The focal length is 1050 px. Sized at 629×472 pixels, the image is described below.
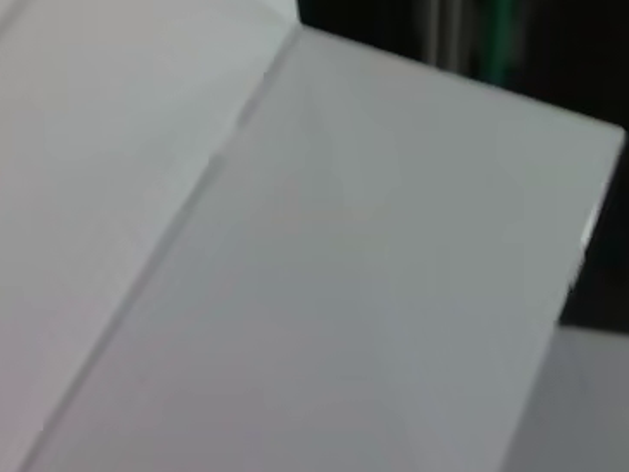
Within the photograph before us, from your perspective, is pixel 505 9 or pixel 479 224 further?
pixel 505 9

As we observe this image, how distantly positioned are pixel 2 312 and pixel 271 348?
0.868 ft

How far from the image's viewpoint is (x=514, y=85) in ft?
12.656

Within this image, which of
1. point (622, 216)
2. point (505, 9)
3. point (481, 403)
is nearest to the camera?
point (481, 403)

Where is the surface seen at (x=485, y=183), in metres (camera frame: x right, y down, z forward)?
(0.178, -0.055, 1.088)

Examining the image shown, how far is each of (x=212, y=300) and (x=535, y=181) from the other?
0.356m

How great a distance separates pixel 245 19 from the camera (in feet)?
3.546

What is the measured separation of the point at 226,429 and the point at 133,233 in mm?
201

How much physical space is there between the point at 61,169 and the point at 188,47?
8.07 inches

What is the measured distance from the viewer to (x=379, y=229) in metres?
1.062

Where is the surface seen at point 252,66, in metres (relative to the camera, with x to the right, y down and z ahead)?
(-0.067, -0.183, 1.126)

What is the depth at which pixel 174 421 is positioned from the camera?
0.971m

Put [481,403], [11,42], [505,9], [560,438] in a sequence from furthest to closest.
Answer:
[505,9] → [560,438] → [481,403] → [11,42]

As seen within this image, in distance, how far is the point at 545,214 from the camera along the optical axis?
1.071m

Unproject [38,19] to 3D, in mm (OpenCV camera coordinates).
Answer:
(-198, -157, 764)

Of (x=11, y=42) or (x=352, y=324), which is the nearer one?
(x=11, y=42)

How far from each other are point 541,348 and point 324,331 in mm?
209

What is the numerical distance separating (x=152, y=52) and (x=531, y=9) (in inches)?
108.91

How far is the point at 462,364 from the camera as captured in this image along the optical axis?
0.996 meters

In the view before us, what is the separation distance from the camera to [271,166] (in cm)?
109.8

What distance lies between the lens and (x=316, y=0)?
11.331 ft

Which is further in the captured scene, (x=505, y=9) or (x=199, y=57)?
(x=505, y=9)

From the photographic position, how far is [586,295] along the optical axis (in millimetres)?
4680
